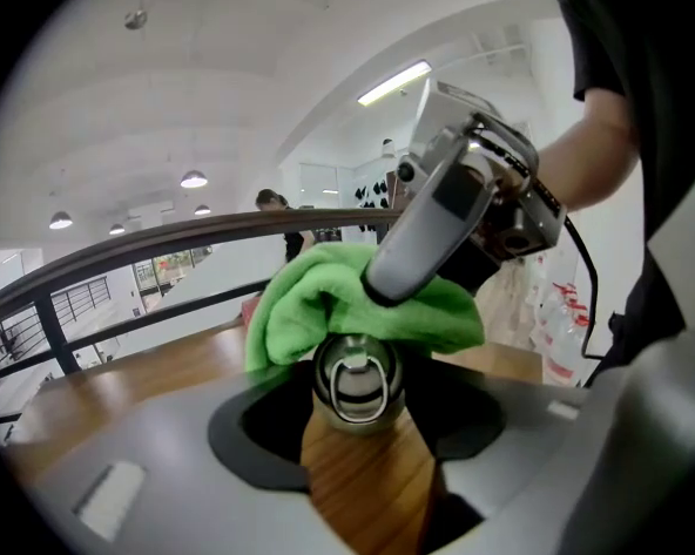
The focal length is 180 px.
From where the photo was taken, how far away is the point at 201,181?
2.392m

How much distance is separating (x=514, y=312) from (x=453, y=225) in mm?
2213

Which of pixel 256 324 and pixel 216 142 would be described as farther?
pixel 216 142

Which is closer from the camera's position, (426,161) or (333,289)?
(333,289)

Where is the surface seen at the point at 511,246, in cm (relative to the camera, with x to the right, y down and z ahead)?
(13.4, -2.5, 11.2)

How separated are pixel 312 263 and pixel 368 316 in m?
0.039

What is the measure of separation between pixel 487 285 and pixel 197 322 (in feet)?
11.776

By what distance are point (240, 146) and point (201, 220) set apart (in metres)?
4.352

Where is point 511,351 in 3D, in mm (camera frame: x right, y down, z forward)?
(241, 111, 191)

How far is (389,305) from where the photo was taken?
9.1 cm

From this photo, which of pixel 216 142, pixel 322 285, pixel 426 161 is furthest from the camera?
pixel 216 142

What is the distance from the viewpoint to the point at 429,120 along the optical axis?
0.350 feet

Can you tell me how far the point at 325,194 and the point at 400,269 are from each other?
3.718 metres

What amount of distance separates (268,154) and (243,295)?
9.708 ft

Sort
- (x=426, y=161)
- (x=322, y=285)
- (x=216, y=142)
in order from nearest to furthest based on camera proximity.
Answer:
(x=322, y=285), (x=426, y=161), (x=216, y=142)

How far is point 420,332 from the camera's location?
0.093 m

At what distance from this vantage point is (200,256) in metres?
4.272

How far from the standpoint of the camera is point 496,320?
1.388 m

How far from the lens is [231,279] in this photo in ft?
5.722

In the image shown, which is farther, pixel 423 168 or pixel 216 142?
pixel 216 142

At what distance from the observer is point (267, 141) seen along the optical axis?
7.363 feet

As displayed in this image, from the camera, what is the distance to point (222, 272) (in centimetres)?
168.5

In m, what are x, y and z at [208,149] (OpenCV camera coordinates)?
(-3.027, -2.740, 2.731)
